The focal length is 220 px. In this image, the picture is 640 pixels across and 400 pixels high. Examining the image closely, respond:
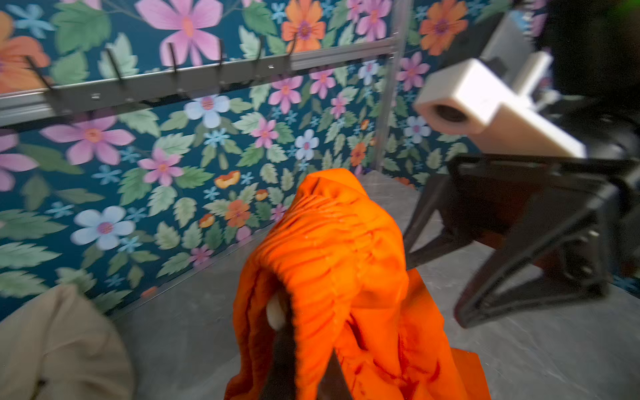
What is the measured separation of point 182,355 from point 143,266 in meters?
0.21

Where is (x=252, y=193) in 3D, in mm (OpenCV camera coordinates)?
(-152, -23, 615)

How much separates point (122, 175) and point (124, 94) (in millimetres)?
144

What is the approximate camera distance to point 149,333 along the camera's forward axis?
451 millimetres

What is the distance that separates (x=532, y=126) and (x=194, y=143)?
506mm

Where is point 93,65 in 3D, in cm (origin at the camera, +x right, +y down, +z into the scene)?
(-31.5, -18.9, 32.8)

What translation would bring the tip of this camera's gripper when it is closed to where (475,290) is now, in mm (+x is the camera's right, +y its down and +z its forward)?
(92, -6, 26)

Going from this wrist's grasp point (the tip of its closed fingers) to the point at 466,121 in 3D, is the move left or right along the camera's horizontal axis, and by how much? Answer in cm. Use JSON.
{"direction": "right", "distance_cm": 9.0}

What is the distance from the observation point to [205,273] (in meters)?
0.55

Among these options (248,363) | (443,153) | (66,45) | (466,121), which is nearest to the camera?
(248,363)

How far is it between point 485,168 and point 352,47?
1.797ft

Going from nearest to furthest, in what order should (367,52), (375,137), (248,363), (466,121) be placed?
(248,363) → (466,121) → (367,52) → (375,137)

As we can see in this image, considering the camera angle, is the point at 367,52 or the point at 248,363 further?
the point at 367,52

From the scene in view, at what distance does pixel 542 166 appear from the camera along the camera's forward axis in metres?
0.13

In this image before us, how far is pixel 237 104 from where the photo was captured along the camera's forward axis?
1.609 feet

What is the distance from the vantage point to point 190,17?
37.4cm

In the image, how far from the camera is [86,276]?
0.44m

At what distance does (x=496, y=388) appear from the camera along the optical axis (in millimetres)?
369

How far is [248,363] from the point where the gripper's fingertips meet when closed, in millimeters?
34

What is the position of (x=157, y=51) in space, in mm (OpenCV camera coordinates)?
(-246, -233, 366)

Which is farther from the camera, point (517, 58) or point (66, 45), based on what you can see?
point (66, 45)

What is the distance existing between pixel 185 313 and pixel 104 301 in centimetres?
17.7

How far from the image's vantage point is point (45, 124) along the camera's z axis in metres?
0.33

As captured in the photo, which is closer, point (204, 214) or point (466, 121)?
point (466, 121)

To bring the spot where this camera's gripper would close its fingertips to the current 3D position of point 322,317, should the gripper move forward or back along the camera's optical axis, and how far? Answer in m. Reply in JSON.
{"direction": "back", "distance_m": 0.025}

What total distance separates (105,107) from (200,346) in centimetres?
41.5

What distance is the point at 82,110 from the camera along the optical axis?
1.039 feet
